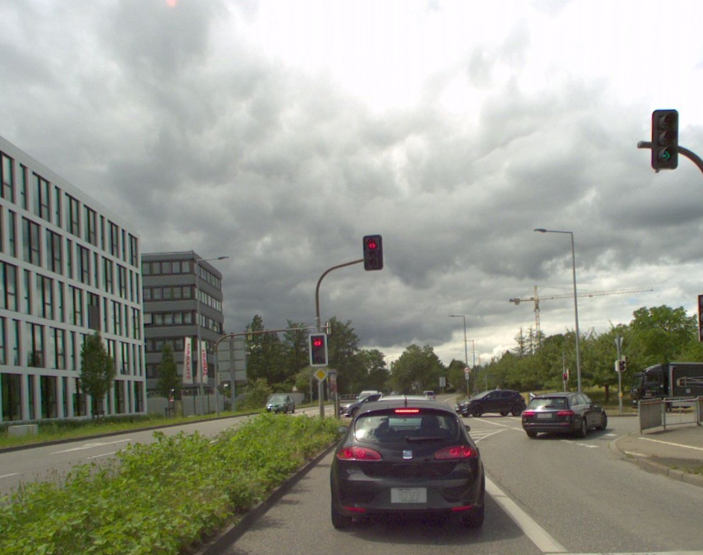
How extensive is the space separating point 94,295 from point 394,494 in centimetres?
4927

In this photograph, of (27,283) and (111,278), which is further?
(111,278)

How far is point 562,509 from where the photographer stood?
6705mm

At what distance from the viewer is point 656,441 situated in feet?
48.0

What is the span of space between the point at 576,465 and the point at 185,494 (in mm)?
7839

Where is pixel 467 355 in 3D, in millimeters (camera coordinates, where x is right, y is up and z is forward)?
(13818, -9206, 66350)

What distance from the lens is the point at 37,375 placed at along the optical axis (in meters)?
39.6

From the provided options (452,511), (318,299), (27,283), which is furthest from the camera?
(27,283)

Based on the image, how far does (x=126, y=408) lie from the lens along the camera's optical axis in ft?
171

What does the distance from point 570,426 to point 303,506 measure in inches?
463

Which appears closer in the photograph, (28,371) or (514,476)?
(514,476)

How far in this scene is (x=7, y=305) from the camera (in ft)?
126

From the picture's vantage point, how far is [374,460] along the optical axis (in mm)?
5778

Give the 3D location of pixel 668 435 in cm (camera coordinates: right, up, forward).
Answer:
(948, -461, 1593)

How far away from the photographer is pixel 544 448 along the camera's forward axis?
14.1 meters

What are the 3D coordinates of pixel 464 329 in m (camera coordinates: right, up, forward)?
(13.53, -6.13, 66.96)

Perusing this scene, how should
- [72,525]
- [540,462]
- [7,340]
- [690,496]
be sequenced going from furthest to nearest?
[7,340], [540,462], [690,496], [72,525]

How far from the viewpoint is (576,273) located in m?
32.3

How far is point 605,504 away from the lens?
6.91 metres

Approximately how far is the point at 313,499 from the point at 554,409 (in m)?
11.2

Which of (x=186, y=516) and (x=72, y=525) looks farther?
(x=186, y=516)

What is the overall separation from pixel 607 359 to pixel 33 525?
45322 mm

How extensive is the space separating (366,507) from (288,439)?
6.70 meters
